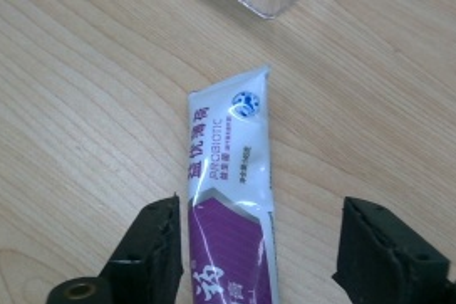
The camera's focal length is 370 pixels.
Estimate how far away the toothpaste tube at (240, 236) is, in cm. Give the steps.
Physical span ~ 3.5 cm
Endpoints: (189, 239), (273, 235)
Apparent span = sqrt((273 - 189)**2 + (239 - 235)**2) = 84 px
Depth = focal length * physical span / apparent span = 370 * 3.5 / 84 = 15.4 cm
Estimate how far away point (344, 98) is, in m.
0.19
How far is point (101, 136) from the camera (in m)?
0.18
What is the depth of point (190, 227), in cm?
14.8
